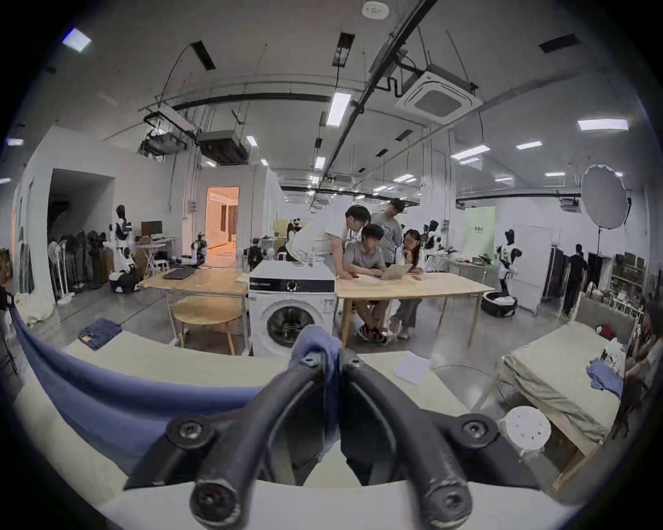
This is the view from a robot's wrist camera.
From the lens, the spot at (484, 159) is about 210.2 inches away.
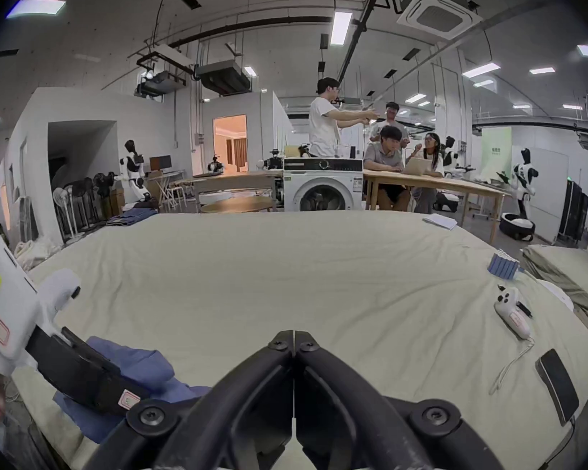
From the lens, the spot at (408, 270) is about 17.8 inches away.
